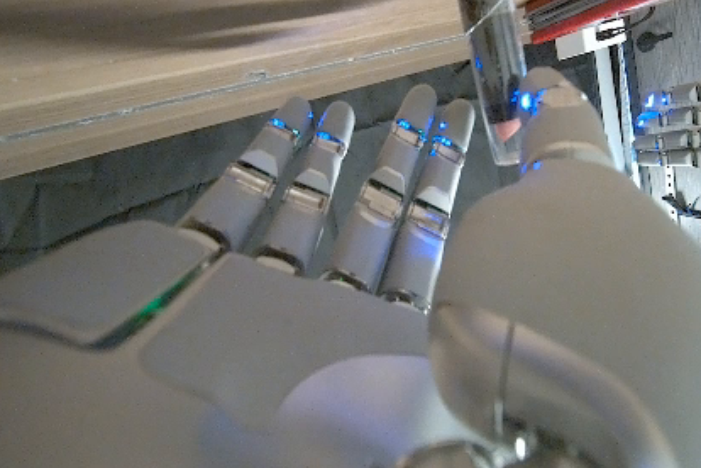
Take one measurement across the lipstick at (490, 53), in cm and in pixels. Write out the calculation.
True size ≈ 1.9 cm
Opposite edges: (472, 57), (522, 47)
Size in pixels = √((522 − 472)² + (57 − 47)²) = 51 px
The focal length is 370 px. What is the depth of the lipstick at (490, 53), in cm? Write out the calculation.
Depth = focal length × true size / size in pixels = 370 × 1.9 / 51 = 13.8 cm
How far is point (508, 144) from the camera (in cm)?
15.1
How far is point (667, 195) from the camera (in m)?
1.903
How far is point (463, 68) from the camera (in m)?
0.790
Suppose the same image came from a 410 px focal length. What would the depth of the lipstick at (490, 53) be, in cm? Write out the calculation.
Depth = focal length × true size / size in pixels = 410 × 1.9 / 51 = 15.3 cm
